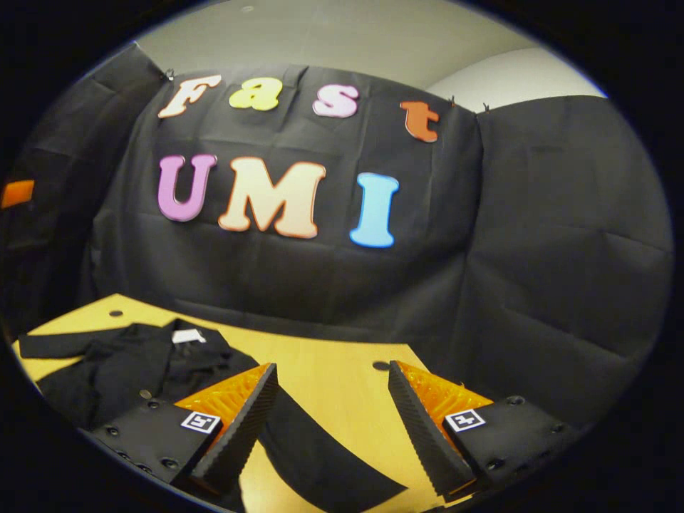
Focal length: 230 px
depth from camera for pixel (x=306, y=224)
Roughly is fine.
roughly 34 inches
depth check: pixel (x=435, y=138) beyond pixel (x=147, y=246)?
yes
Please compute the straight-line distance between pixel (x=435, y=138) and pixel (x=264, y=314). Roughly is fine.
roughly 47 inches
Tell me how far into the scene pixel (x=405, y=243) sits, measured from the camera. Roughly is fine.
roughly 37 inches
